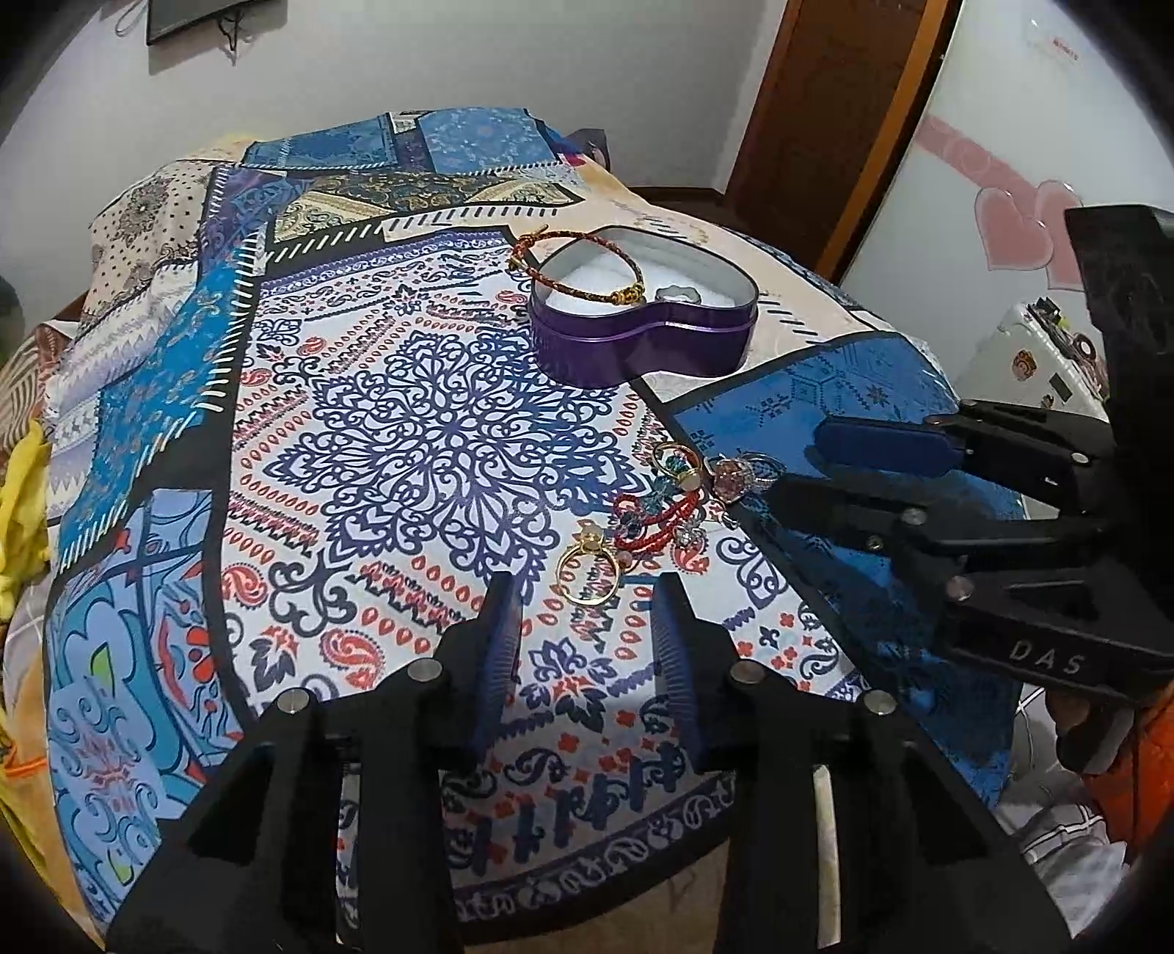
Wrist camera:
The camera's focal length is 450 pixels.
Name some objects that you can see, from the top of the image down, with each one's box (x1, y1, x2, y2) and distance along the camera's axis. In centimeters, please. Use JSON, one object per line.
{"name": "orange braided bracelet", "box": [507, 226, 645, 306], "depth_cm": 19.0}
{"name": "purple heart-shaped tin", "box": [528, 226, 759, 389], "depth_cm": 17.2}
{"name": "silver ring", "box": [655, 285, 702, 305], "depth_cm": 19.7}
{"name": "gold ring", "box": [651, 441, 703, 492], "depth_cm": 16.0}
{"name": "gold ring", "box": [555, 521, 622, 608], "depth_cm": 14.3}

